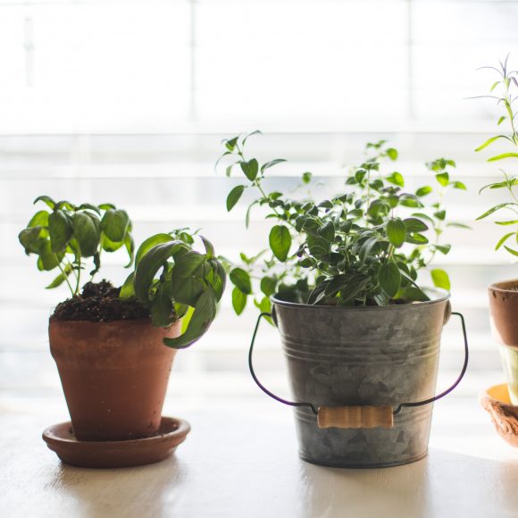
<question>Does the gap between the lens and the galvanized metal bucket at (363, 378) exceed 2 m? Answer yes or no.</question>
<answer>no</answer>
